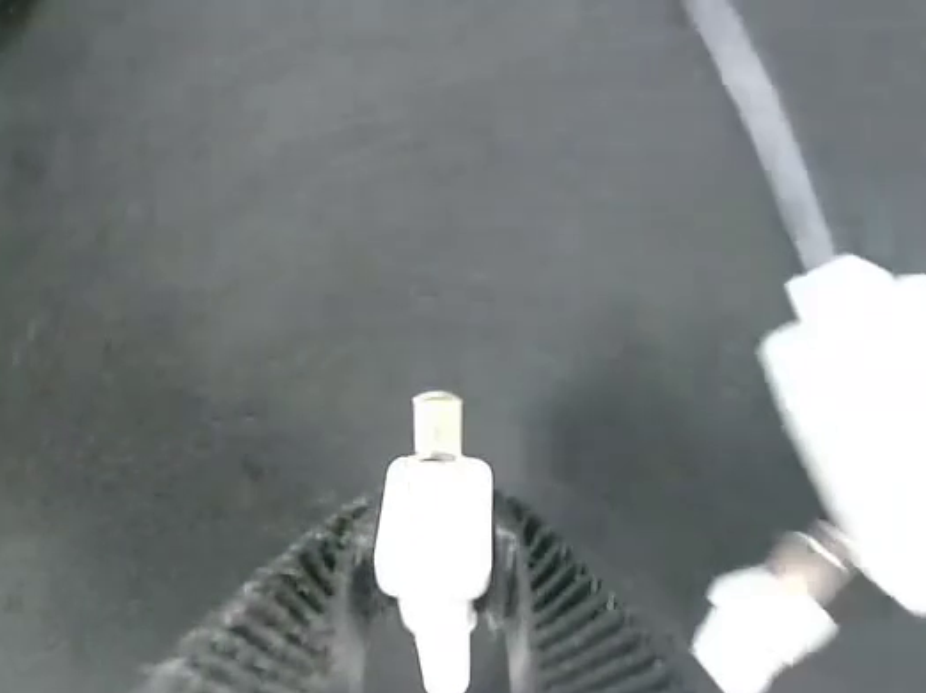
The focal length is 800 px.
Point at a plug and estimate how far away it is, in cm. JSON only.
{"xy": [433, 468], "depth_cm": 12.2}
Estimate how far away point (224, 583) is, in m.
0.167
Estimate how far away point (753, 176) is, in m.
0.142
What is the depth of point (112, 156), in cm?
15.1
